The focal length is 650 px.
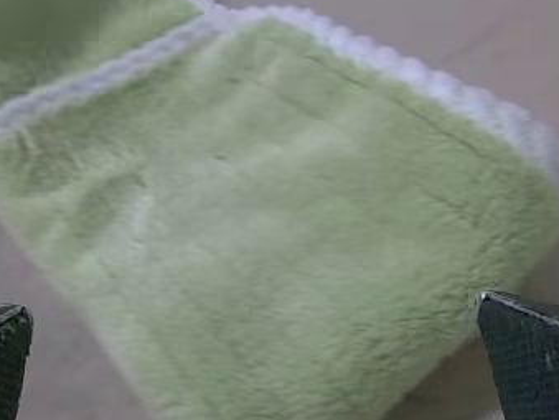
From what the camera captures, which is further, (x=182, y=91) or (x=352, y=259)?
(x=182, y=91)

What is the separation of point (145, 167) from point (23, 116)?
0.050 m

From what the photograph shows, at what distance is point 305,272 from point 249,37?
0.307 feet

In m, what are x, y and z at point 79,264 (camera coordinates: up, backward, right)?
(-0.015, -0.173, -0.055)

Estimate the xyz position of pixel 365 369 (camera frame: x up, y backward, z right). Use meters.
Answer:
(-0.034, -0.138, 0.018)

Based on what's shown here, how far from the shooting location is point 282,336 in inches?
5.70

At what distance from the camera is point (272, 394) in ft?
0.451

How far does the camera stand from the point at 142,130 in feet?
0.668

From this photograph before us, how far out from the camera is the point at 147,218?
0.179 metres

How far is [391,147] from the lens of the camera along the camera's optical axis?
6.69 inches

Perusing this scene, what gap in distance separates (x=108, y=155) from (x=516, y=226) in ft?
0.384

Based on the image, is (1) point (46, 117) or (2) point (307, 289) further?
(1) point (46, 117)

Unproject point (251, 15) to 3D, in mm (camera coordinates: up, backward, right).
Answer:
(63, -221, -10)

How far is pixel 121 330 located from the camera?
15.4 cm

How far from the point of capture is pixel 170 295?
0.157 m

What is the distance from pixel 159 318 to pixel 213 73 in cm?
9.1

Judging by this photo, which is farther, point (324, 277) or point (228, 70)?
point (228, 70)

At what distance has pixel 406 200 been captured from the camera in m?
0.160

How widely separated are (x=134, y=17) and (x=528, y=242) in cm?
16.4

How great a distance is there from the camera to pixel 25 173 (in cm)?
19.7

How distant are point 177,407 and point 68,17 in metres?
0.164
